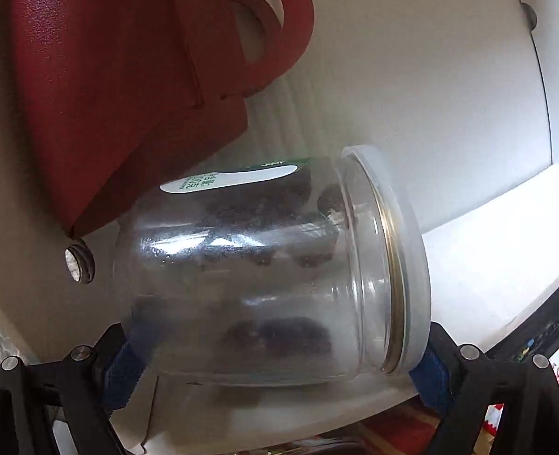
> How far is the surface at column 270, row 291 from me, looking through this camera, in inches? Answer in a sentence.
From where the picture was taken, the surface at column 270, row 291 is about 2.9 inches away.
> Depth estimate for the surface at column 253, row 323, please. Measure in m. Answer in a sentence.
The camera is separated from the surface at column 253, row 323 by 0.075 metres.
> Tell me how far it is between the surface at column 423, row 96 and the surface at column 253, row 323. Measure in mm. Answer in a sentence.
The straight-line distance between the surface at column 423, row 96 and the surface at column 253, row 323 is 182 millimetres.
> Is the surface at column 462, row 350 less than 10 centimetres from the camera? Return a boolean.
True
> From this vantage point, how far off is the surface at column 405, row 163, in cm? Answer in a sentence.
The depth of the surface at column 405, row 163 is 18.0 centimetres.
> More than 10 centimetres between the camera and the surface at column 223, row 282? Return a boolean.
False
